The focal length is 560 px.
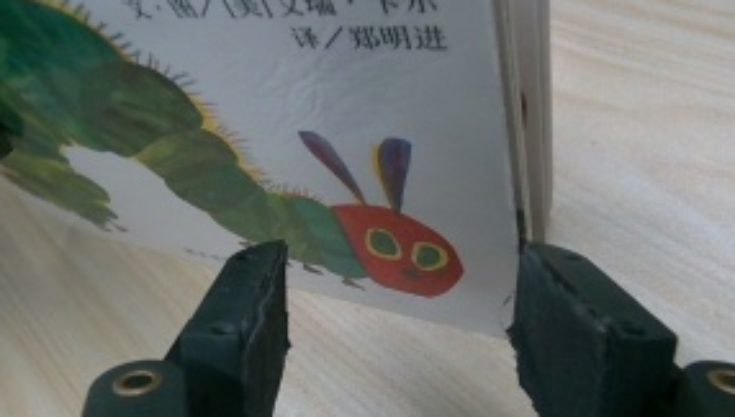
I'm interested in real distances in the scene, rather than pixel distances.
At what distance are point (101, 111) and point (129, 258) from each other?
0.089 meters

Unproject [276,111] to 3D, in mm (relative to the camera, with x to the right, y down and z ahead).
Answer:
(-17, -18, 106)

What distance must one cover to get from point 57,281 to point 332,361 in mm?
119

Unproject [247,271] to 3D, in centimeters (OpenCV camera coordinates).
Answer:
(-1.9, 1.0, 8.8)

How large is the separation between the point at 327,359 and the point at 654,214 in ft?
0.325

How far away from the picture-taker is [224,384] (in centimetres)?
7.0

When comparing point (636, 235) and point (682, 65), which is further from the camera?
point (682, 65)

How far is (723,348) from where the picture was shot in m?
0.133

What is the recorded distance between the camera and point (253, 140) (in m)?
0.116

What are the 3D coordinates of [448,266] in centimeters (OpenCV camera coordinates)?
(1.8, 1.3, 12.3)

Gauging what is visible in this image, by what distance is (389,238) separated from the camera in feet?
0.426

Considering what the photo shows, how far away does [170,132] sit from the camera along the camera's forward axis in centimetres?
12.4

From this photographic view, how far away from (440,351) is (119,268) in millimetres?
122

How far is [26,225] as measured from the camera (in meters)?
0.227

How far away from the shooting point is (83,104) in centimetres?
12.5

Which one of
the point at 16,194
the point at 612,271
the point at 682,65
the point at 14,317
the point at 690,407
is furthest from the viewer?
the point at 16,194

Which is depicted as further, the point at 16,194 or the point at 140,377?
the point at 16,194

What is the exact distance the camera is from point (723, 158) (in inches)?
6.10

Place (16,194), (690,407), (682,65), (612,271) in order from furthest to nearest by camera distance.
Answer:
(16,194) > (682,65) > (612,271) > (690,407)

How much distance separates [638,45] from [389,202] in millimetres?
113

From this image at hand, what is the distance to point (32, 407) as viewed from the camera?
0.183 meters

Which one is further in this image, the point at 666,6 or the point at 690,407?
the point at 666,6

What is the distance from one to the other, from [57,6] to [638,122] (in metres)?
0.151
